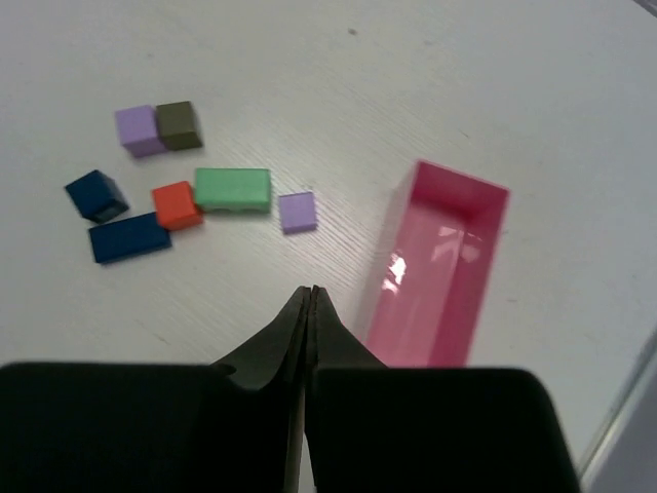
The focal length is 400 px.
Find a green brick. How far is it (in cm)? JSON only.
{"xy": [220, 187], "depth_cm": 32.0}
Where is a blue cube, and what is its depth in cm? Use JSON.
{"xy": [99, 200], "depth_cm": 31.2}
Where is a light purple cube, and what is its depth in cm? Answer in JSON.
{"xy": [136, 122], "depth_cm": 32.2}
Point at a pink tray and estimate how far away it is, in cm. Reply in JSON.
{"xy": [443, 221], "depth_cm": 36.1}
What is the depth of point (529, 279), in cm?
36.0
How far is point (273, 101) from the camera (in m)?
0.364
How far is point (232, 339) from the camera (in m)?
0.333
